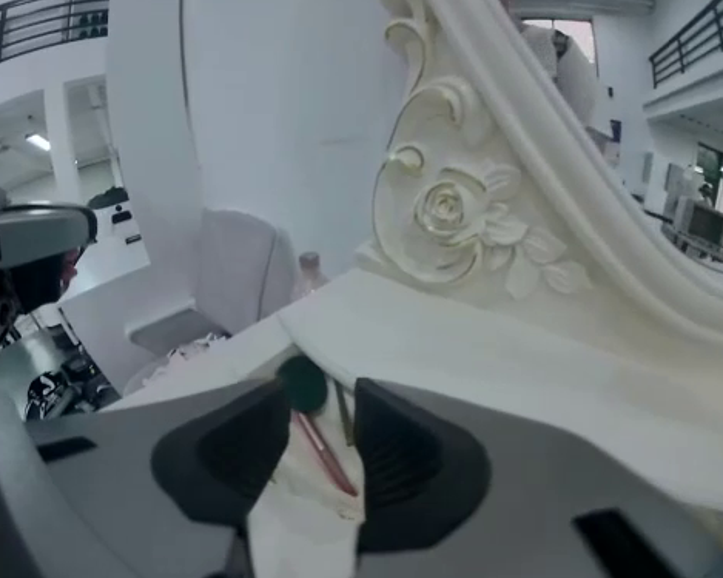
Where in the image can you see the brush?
(321, 443)

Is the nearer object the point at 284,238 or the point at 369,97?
the point at 369,97

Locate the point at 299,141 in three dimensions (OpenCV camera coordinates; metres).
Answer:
(-0.092, -0.232, 0.310)

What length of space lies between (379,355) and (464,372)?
0.217ft

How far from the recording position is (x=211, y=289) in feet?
2.041

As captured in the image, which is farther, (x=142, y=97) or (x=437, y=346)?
(x=142, y=97)

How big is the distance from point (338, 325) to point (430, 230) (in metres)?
0.121

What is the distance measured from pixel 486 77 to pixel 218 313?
0.759 meters

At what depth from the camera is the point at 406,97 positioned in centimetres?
16.9

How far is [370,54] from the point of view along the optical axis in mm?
190

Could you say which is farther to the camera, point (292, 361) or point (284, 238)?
point (284, 238)

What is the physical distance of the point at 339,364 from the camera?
179 mm

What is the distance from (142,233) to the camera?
1.718ft

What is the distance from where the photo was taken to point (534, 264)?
17.8cm

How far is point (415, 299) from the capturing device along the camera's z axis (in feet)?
0.819

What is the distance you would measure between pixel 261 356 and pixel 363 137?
27.4 cm

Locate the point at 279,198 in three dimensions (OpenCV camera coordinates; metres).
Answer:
(-0.152, -0.172, 0.397)

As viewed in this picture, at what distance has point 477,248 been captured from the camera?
0.648 ft
